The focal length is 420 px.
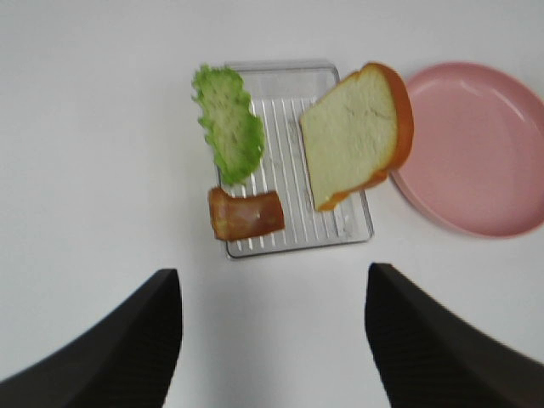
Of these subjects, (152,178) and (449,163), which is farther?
(449,163)

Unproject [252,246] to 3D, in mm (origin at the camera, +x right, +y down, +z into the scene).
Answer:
(-18, 58, 402)

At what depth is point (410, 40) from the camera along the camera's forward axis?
0.523 metres

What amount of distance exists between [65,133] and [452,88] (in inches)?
16.76

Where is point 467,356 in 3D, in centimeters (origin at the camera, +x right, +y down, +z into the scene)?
(3.4, 2.9, 7.3)

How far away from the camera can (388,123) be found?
325mm

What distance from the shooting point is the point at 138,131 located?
421 millimetres

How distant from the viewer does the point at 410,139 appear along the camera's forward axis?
321 mm

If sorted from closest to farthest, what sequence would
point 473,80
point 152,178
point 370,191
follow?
1. point 152,178
2. point 370,191
3. point 473,80

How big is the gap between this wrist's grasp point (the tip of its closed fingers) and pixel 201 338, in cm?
27.6

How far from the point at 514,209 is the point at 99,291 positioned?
428 millimetres

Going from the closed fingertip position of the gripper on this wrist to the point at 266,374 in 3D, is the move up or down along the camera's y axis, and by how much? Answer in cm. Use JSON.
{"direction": "down", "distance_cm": 13.4}

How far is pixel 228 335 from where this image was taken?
1.227ft

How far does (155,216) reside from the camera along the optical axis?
39.6 centimetres

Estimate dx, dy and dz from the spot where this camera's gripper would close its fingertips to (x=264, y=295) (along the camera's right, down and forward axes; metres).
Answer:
(-0.005, 0.071, 0.270)

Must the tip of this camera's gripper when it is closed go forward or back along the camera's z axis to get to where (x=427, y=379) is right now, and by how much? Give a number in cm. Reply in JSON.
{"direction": "back", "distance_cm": 4.0}

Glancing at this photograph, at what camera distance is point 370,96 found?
34.4 cm

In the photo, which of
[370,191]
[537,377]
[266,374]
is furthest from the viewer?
[370,191]

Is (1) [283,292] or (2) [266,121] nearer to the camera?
(1) [283,292]

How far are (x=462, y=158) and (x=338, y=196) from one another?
177mm

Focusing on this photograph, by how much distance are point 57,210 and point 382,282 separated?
0.355 m

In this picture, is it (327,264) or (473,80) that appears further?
(473,80)

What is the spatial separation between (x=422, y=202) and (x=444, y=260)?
2.60 inches

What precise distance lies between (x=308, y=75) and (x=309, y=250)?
0.181m

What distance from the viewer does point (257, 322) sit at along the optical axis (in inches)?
15.03

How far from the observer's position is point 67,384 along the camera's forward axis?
0.216 ft

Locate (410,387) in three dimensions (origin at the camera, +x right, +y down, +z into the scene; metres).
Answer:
(0.030, 0.043, 0.091)
